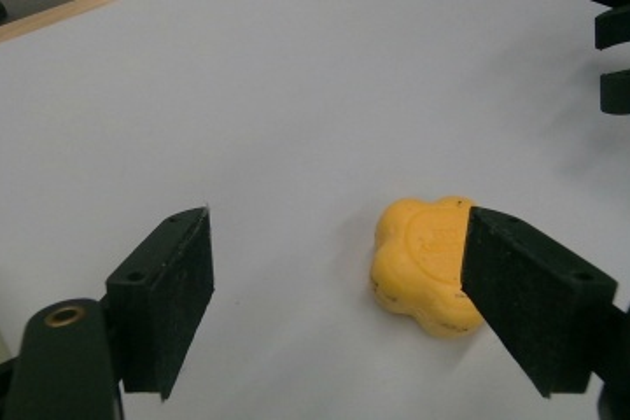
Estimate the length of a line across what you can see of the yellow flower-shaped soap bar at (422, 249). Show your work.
Real size ≈ 5.8 cm
Edges: (419, 201), (429, 332)
Size in pixels = √((429 − 419)² + (332 − 201)²) = 131 px
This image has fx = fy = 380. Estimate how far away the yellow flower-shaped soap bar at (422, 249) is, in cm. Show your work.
Distance from the camera = focal length × real size ÷ size in pixels = 380 × 5.8 ÷ 131 = 16.8 cm
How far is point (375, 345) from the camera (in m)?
0.172
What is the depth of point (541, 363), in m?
0.073
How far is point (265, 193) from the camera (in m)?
0.221
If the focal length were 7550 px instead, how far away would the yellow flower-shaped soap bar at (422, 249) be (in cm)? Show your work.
Distance from the camera = focal length × real size ÷ size in pixels = 7550 × 5.8 ÷ 131 = 334.3 cm
